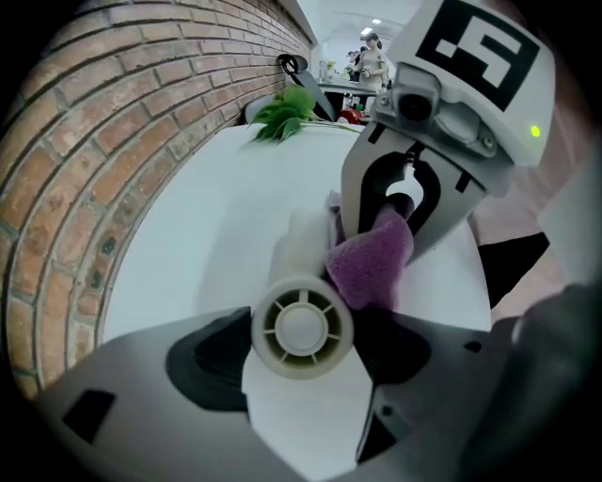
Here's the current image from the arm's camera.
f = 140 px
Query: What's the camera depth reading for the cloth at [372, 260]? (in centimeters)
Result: About 8.0 cm
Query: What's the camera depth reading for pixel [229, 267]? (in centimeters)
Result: About 14.6 cm
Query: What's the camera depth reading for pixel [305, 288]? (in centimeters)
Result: About 9.1 cm
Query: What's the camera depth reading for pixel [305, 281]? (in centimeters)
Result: About 9.1 cm
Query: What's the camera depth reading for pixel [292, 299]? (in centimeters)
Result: About 9.3 cm
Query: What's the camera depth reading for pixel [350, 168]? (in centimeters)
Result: About 10.1 cm
